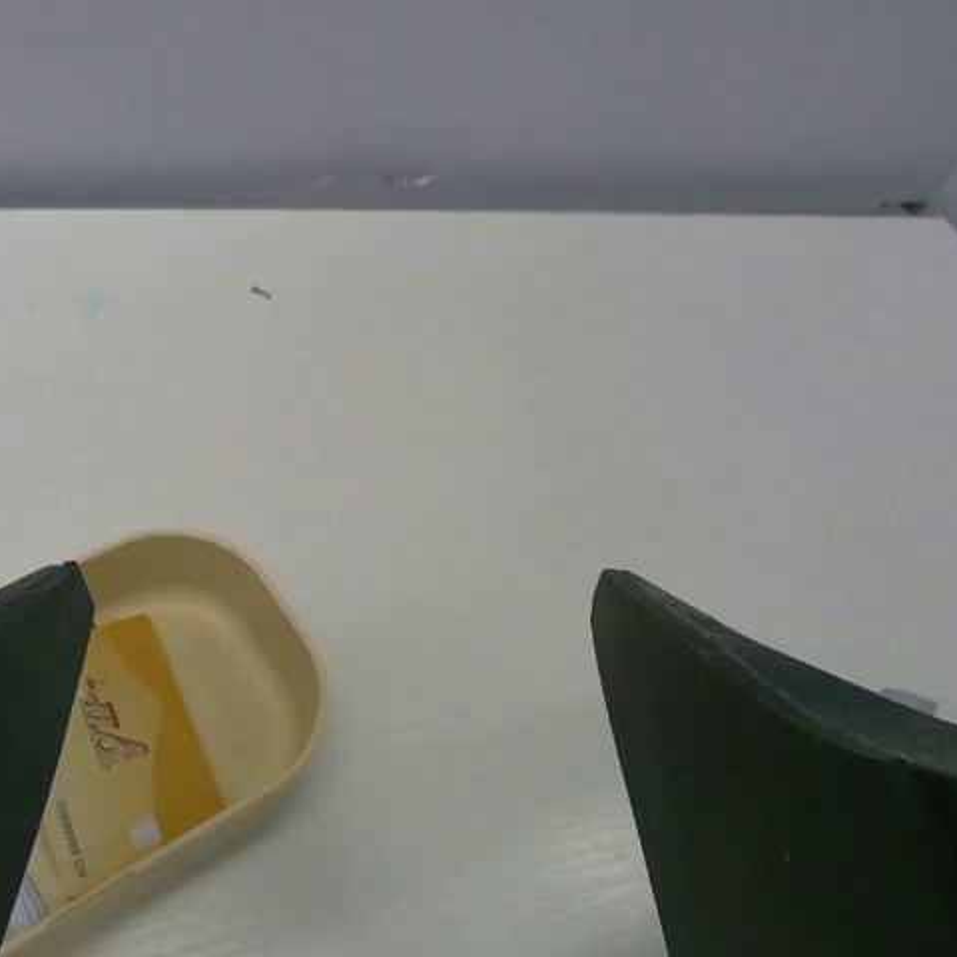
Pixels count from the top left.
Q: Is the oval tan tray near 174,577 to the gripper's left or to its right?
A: For the oval tan tray near 174,577, it's left.
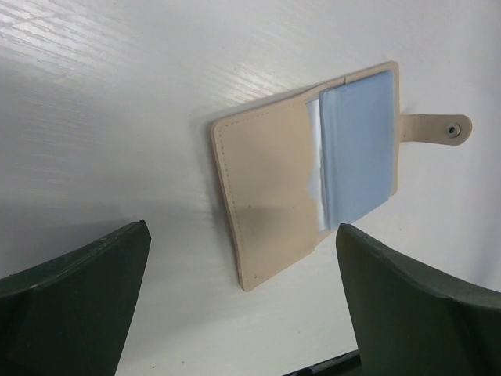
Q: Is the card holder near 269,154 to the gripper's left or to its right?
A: For the card holder near 269,154, it's right.
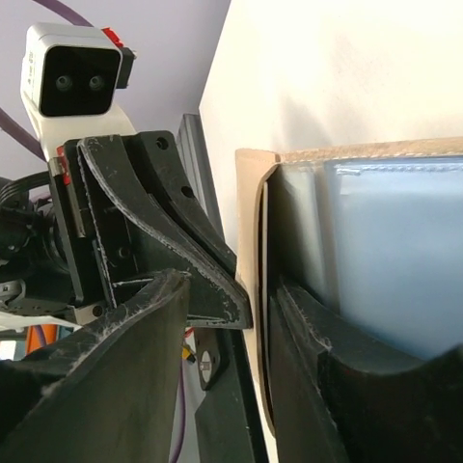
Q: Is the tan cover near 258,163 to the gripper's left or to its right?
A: For the tan cover near 258,163, it's right.
